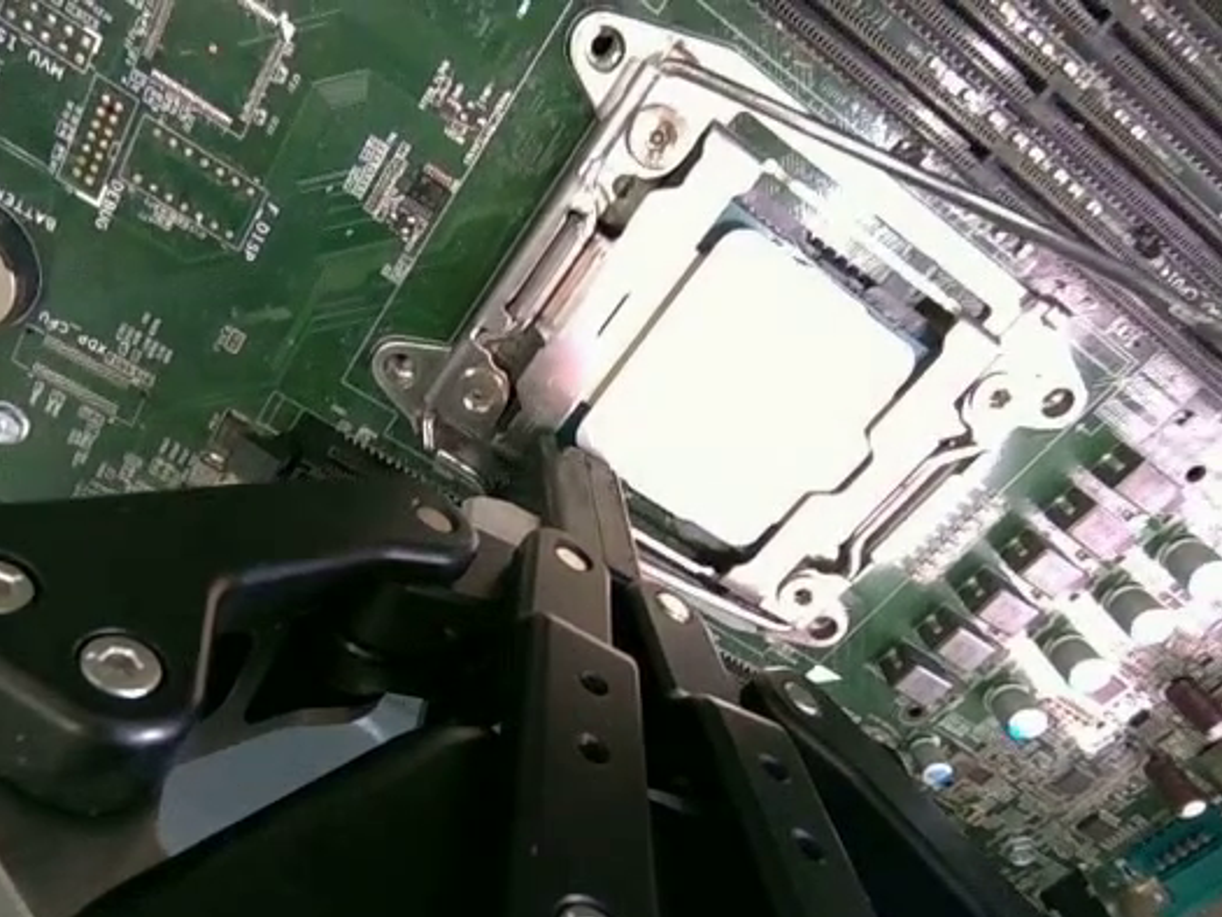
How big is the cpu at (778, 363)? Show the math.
Actual span ≈ 4.3 cm
Edge pixels: (668, 508), (839, 284)
Apparent span = √((839 - 668)² + (508 - 284)²) = 282 px
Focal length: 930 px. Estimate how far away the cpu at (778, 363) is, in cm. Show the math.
Depth = focal length × actual span / apparent span = 930 × 4.3 / 282 = 14.2 cm
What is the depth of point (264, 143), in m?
0.14
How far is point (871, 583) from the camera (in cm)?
17.2
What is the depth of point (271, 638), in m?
0.10
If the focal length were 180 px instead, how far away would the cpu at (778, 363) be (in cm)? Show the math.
Depth = focal length × actual span / apparent span = 180 × 4.3 / 282 = 2.7 cm
